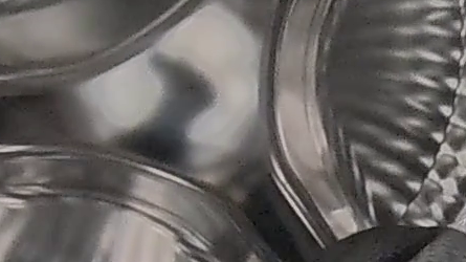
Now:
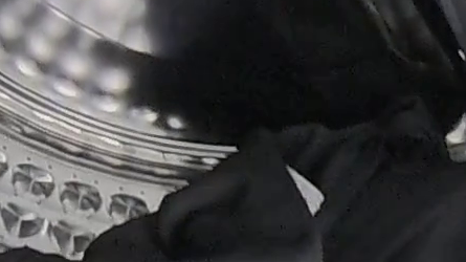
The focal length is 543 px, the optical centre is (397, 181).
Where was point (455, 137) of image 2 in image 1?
out of view
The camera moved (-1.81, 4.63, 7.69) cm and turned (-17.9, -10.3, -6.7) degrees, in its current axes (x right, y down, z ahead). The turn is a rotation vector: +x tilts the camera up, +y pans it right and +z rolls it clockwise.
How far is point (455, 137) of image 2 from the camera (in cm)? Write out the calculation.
In image 1: out of view, so can't triangulate
Depth by eye ≈ 34.9 cm
